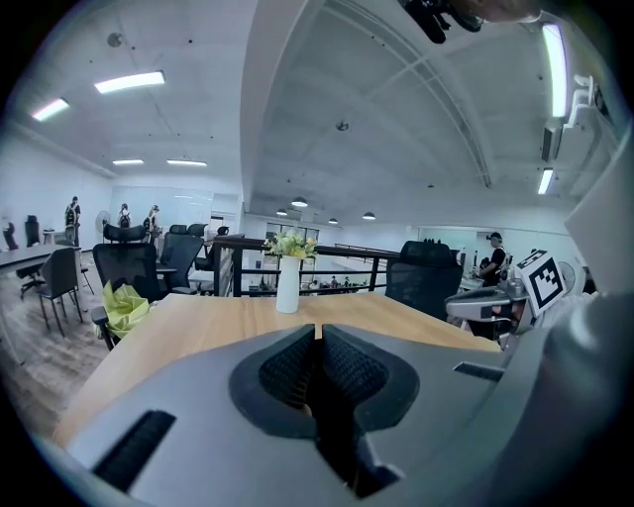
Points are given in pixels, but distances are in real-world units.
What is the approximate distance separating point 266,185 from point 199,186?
2.395 meters

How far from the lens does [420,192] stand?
4.400 meters

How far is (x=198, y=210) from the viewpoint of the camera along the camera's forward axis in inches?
151.12

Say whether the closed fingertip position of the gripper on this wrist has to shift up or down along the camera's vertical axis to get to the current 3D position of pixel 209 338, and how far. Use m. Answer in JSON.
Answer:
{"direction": "down", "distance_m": 0.194}

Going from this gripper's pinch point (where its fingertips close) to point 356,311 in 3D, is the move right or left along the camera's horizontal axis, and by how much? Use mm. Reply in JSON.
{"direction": "right", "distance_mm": 172}

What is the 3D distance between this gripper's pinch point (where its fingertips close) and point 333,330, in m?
0.015

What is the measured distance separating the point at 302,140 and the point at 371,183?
276.0 cm

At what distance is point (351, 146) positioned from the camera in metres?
3.070

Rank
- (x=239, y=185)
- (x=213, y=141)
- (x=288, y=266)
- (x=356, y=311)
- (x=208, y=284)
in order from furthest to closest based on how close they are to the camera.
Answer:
(x=239, y=185) > (x=213, y=141) > (x=208, y=284) > (x=356, y=311) > (x=288, y=266)

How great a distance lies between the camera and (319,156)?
364.6 cm

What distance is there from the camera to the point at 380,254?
5.285 feet

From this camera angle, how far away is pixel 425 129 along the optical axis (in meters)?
2.043

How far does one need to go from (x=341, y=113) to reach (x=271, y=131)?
1.576 m

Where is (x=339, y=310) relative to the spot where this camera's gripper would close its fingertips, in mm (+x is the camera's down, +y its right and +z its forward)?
(217, 92, 549)

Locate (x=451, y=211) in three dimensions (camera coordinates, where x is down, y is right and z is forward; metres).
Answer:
(-1.323, 4.356, 3.844)

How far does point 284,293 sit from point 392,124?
3470 mm

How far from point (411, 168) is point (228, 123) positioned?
15.558ft

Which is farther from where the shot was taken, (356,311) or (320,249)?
(320,249)

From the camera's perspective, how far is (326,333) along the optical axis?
96 millimetres

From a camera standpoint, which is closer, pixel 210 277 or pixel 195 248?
pixel 195 248

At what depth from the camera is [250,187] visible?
321.2 centimetres

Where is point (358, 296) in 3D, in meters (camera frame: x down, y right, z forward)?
(0.272, 0.245, 0.870)

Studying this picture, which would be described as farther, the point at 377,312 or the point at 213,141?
the point at 213,141

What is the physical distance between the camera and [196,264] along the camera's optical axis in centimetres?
209.5

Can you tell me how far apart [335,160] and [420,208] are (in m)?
3.404

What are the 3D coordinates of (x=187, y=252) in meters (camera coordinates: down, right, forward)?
(0.002, -1.390, 1.309)

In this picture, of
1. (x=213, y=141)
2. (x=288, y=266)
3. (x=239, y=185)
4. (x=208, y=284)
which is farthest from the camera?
(x=239, y=185)
